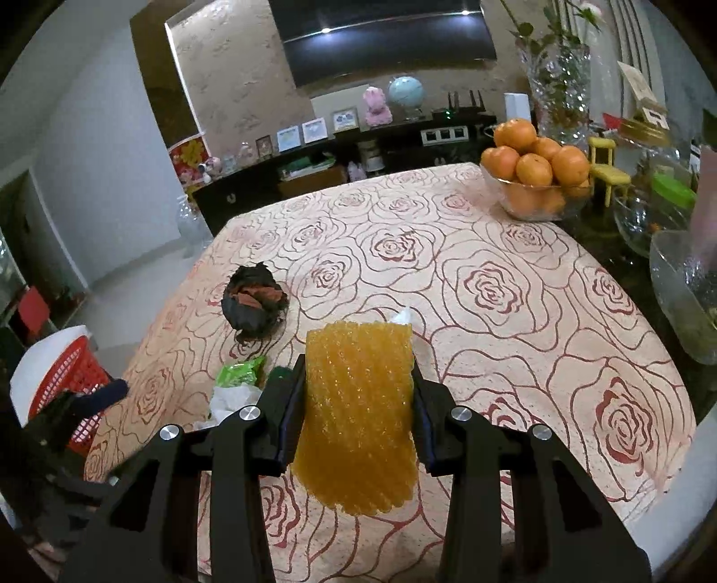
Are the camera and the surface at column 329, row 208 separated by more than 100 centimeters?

no

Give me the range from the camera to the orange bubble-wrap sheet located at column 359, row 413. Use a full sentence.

The camera sees the orange bubble-wrap sheet located at column 359, row 413 at a depth of 9.1 centimeters.

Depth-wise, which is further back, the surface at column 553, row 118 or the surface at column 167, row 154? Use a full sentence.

Out of the surface at column 553, row 118 and the surface at column 167, row 154, the one further from the camera is the surface at column 167, row 154.

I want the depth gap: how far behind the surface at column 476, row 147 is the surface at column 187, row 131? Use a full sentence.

Along the optical axis, the surface at column 187, row 131 is offset behind the surface at column 476, row 147 by 31.9 centimeters.

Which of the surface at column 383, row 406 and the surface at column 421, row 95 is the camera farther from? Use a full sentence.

Of the surface at column 383, row 406 and the surface at column 421, row 95, the one with the larger depth is the surface at column 421, row 95.

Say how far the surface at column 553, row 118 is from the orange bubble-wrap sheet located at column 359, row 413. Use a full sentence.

The surface at column 553, row 118 and the orange bubble-wrap sheet located at column 359, row 413 sit about 55.4 centimeters from each other.

